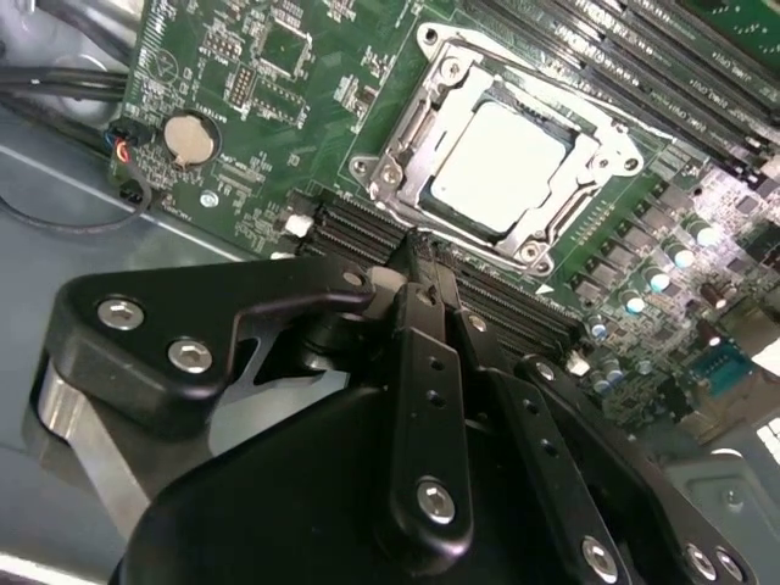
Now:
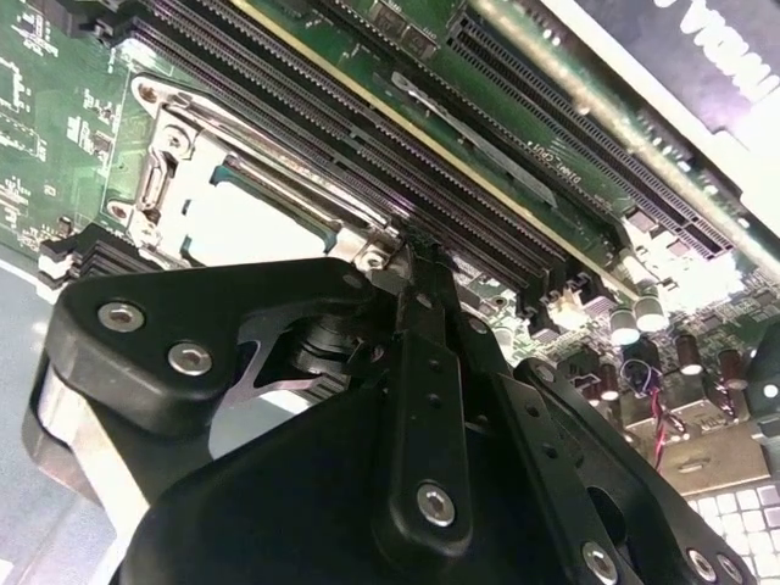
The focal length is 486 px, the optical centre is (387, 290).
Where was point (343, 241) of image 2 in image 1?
[578, 148]
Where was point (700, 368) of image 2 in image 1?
out of view
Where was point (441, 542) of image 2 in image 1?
on the gripper
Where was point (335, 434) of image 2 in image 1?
on the gripper
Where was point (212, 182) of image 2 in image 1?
[473, 109]
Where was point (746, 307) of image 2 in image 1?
out of view
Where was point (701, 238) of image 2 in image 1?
out of view
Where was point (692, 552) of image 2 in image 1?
on the gripper
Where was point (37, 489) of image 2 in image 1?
hidden
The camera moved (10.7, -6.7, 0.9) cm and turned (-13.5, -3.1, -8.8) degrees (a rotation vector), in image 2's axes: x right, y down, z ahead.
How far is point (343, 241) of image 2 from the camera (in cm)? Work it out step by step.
Same point in image 1: (578, 148)
Lens distortion: small
Corrected for the turn = (578, 148) rotated by (13.5, 3.1, 8.8) degrees = (662, 45)
Disparity in x = 662 - 343 = 319 px
Pixels from centre = 662 - 387 = 275 px
Depth = (focal length * move right - pixels from centre * move ahead) / disparity = (486 * 10.7 - 275 * 0.9) / 319 = (5200.2 - 247.5) / 319 = 4952.7 / 319 = 15.5 cm
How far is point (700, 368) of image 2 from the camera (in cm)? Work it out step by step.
Same point in image 1: out of view, so can't triangulate
Depth ~ 15.3 cm
